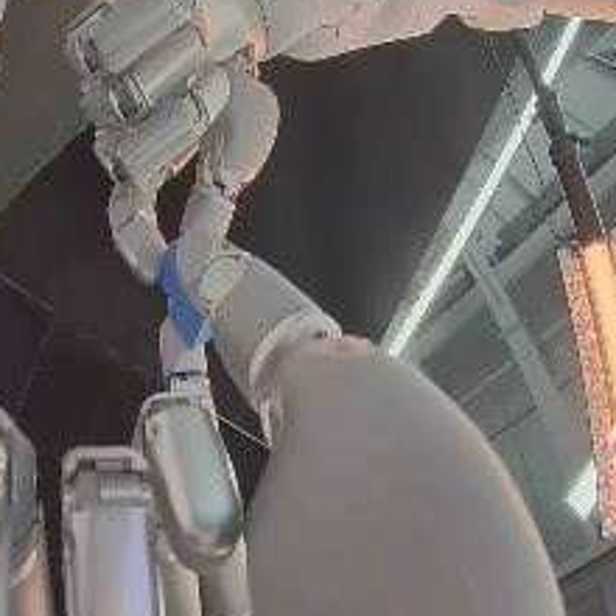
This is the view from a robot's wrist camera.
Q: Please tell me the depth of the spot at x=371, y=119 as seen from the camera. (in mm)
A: It's about 1076 millimetres away.
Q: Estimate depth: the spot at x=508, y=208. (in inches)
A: I'd estimate 121.9 inches.
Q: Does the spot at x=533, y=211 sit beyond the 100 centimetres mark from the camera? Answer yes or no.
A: Yes
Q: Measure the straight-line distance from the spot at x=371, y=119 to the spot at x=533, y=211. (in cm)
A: Somewhere around 253.9 centimetres.
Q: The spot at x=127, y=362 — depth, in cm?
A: I'd estimate 90.6 centimetres.
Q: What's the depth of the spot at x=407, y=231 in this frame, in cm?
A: I'd say 127.8 centimetres.
